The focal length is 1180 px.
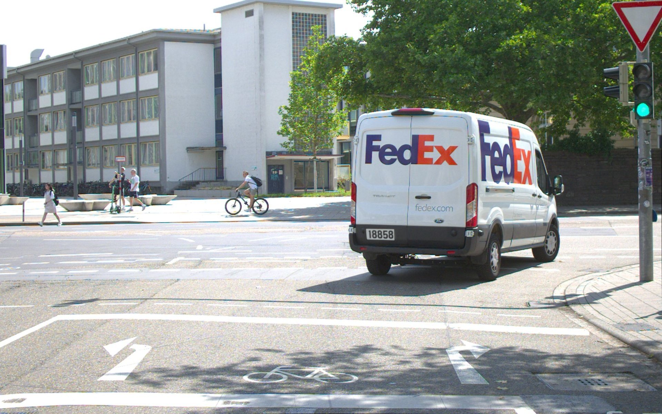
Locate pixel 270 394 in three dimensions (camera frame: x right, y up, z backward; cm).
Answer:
(-42, -137, -856)

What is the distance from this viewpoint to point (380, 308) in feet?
47.0

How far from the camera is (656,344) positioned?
35.9 feet

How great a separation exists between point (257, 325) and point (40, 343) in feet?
7.66

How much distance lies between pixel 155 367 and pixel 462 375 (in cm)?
249

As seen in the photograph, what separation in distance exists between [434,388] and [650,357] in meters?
2.64

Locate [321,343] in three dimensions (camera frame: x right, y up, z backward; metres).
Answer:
(-0.07, -1.32, -11.19)

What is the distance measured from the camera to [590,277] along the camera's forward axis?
18.5 meters

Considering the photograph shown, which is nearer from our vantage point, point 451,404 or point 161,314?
point 451,404

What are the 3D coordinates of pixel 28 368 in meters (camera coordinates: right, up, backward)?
(-2.45, -1.35, -9.65)

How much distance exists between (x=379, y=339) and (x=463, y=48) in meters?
38.5

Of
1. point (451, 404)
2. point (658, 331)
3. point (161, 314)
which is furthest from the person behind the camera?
point (161, 314)

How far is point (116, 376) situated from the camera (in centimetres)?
918

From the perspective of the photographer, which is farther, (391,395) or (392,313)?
(392,313)

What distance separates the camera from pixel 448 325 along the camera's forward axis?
41.3 ft

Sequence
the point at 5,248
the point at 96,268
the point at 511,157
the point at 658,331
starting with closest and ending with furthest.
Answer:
1. the point at 658,331
2. the point at 511,157
3. the point at 96,268
4. the point at 5,248

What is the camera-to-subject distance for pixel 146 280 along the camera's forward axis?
18459mm

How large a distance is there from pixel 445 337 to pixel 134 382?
149 inches

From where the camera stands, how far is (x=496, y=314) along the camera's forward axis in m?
13.8

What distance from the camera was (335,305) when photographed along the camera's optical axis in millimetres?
14521

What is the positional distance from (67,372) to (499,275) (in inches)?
363

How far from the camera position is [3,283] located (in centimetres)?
1859

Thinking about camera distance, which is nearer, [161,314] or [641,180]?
[161,314]
